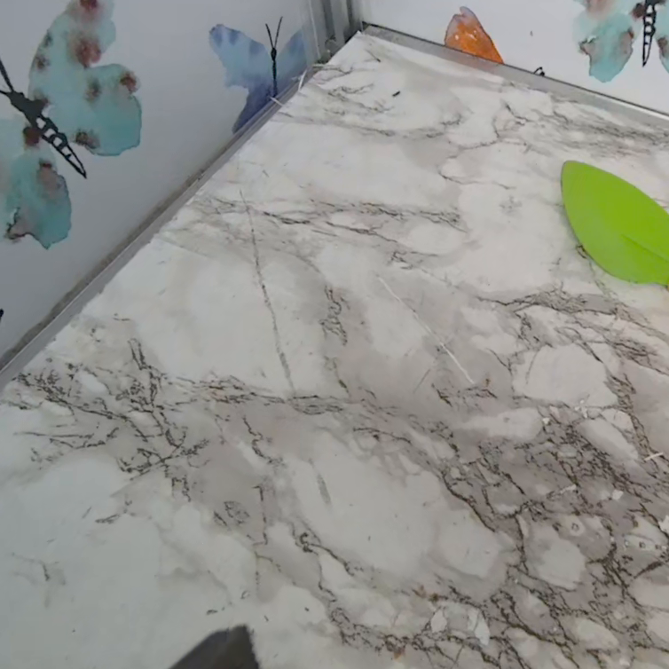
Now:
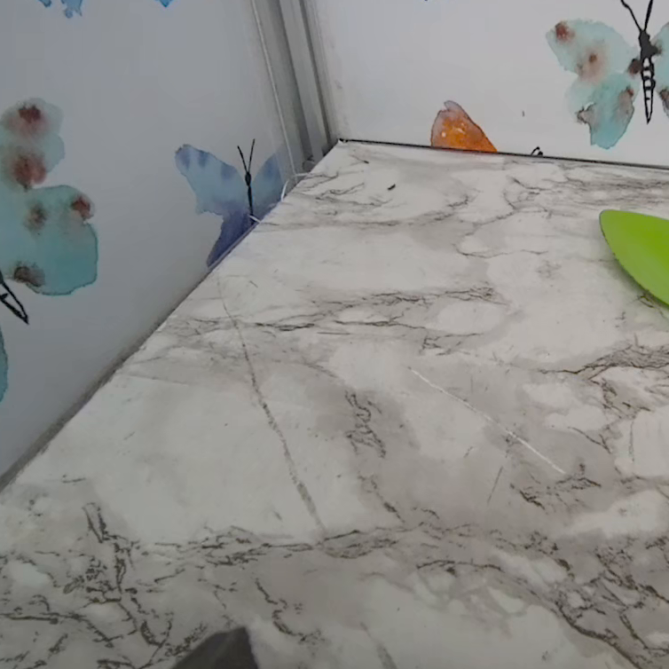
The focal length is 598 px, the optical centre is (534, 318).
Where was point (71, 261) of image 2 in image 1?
[120, 128]
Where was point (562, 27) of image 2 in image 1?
out of view
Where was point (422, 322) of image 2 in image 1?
[396, 236]
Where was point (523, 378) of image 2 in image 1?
[462, 301]
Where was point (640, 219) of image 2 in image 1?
[597, 174]
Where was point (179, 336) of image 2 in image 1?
[203, 213]
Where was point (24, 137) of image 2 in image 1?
[84, 23]
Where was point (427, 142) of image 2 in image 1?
[441, 41]
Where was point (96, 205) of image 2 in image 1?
[140, 80]
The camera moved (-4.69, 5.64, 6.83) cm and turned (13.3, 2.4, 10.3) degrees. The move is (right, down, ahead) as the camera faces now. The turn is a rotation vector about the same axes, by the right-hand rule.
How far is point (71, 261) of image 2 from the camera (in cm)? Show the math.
In image 1: (120, 128)
Lens distortion: small, but non-square pixels can throw off triangulation
Estimated depth ≈ 33.1 cm
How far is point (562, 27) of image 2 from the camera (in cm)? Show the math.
In image 1: out of view, so can't triangulate
Estimated depth ≈ 44.8 cm
